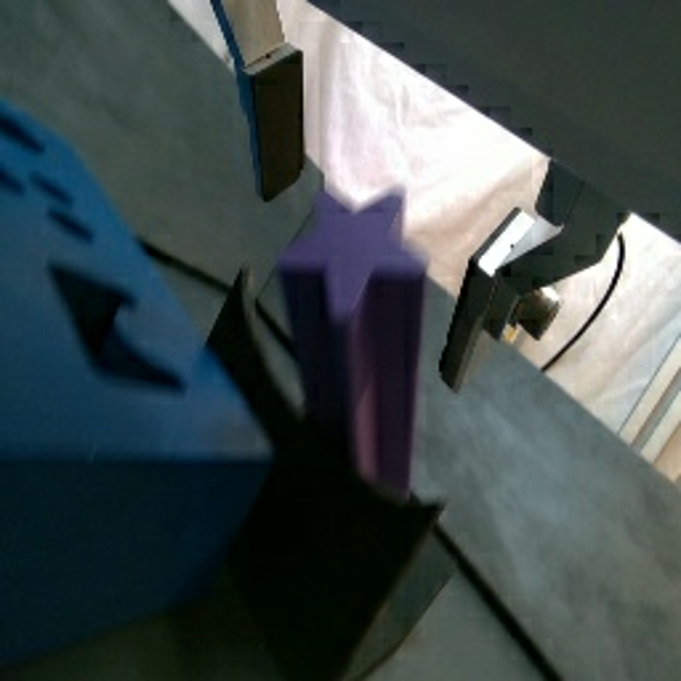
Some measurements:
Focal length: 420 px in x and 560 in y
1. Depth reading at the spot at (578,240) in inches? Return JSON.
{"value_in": 3.6}
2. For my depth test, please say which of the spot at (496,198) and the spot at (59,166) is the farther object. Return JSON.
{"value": "spot at (496,198)"}
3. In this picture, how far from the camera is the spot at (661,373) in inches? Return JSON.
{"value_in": 17.5}
